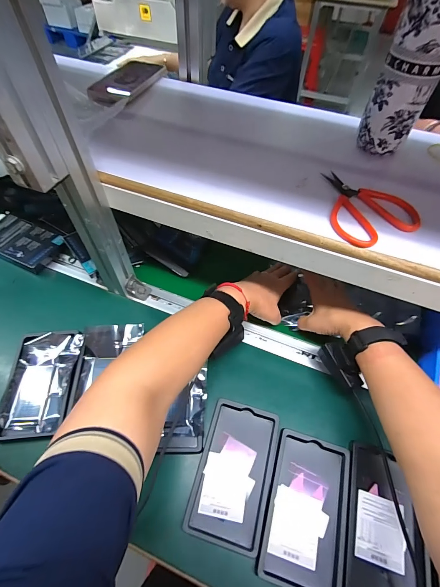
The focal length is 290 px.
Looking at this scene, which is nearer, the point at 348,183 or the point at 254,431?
the point at 348,183

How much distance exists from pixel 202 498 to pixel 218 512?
25mm

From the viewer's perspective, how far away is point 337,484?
38.1 centimetres

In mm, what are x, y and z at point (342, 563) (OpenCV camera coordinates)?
(139, 307, 330)

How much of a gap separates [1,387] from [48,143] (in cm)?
34.9

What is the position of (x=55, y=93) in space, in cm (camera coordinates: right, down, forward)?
(-15.9, -19.3, 28.0)

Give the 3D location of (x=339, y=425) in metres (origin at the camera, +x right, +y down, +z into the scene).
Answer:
(0.175, 0.193, 0.426)

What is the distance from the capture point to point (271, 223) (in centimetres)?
33.0

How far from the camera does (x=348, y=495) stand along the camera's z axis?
0.36 m

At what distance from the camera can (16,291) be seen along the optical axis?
522 mm

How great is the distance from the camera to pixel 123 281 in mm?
505

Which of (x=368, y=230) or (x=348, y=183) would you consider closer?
(x=368, y=230)

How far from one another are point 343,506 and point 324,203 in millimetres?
374

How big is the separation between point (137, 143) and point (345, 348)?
42.4cm

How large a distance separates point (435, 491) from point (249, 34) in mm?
999

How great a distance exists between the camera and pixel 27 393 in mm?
429

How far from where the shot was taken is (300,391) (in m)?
0.46

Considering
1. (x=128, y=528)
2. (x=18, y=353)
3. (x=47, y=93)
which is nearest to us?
(x=128, y=528)

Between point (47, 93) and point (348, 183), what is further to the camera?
point (348, 183)

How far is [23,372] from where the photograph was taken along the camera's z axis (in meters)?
0.44

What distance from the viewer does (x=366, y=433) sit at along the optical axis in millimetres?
407

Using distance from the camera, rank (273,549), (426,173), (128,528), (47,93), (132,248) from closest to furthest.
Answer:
(128,528) → (47,93) → (273,549) → (426,173) → (132,248)
